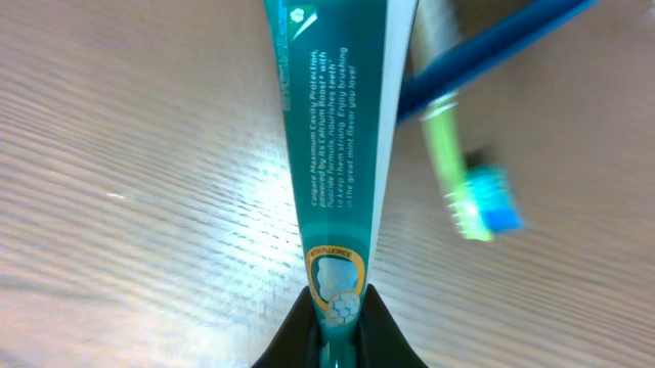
| closest between point (609,231) and point (386,342) | point (386,342) |
| point (468,190) observed depth | 0.135 meters |
| estimated depth of point (534,310) | 0.162 meters |
| depth reading for point (57,130) | 0.144 meters |
| distance between point (57,130) and point (468,190) | 0.178 meters |
